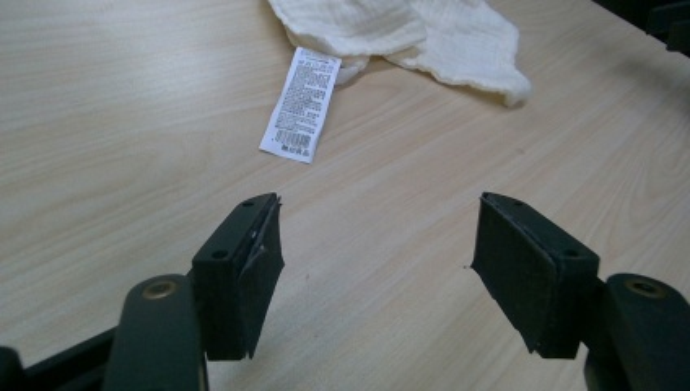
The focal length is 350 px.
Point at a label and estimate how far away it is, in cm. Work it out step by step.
Position in the image: (300, 101)
Opposite edges: (280, 98), (326, 113)
Size in the image = √((326 − 280)² + (113 − 98)²) = 48 px
Actual size ≈ 2.9 cm
Distance = focal length × actual size ÷ size in the image = 350 × 2.9 ÷ 48 = 21.1 cm
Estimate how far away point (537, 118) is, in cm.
27.4
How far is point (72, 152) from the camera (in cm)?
16.2
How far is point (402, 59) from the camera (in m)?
0.270
